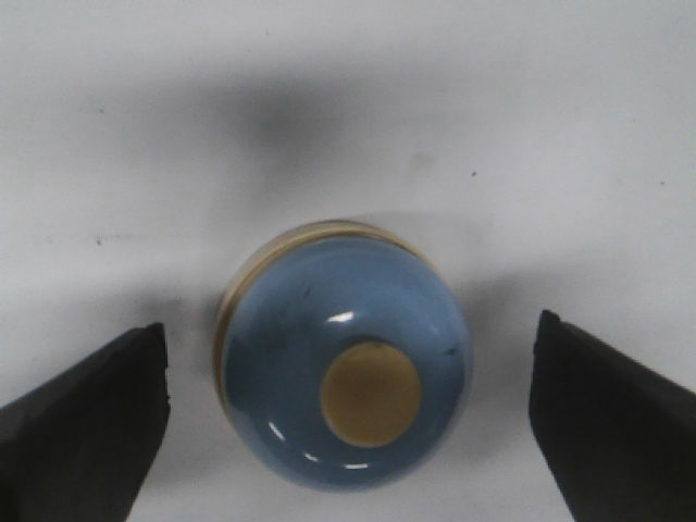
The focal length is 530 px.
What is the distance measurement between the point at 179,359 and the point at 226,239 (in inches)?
1.20

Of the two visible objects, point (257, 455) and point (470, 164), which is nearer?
point (257, 455)

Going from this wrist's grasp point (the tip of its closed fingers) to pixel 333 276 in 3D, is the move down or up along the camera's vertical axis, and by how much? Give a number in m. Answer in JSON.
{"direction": "up", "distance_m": 0.025}

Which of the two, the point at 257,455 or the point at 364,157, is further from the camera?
the point at 364,157

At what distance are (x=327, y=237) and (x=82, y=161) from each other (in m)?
0.06

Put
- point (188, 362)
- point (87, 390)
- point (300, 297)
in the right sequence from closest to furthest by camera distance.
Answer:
1. point (87, 390)
2. point (300, 297)
3. point (188, 362)

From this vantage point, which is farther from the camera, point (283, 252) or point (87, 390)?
point (283, 252)

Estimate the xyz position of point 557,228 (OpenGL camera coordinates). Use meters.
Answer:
(0.056, 0.003, -0.143)

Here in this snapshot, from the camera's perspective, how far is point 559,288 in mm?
145

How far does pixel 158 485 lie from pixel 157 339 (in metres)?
0.04

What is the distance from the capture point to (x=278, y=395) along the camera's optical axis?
10.3 centimetres

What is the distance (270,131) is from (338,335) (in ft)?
0.18

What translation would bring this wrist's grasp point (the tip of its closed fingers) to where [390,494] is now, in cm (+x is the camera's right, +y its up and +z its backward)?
(1.1, -3.3, -2.5)

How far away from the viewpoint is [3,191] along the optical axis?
11.8 centimetres

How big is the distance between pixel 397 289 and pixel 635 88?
3.61 inches

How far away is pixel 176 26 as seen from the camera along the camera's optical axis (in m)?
0.12

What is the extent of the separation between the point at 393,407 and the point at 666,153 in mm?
106

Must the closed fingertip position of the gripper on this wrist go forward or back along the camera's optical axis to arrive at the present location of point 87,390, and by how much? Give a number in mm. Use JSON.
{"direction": "back", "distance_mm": 33}

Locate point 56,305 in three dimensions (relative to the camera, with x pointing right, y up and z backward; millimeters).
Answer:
(-66, -15, -122)

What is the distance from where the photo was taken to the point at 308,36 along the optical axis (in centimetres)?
12.8

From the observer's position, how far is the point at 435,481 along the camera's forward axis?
14.3 cm

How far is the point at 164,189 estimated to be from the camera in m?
0.12

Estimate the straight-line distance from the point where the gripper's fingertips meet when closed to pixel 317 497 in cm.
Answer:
3.9

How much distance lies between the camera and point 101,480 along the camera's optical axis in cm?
8.7

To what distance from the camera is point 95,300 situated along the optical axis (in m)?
0.12

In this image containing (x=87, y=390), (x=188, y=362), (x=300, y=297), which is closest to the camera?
(x=87, y=390)

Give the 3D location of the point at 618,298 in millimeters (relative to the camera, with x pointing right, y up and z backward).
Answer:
(74, -16, -148)
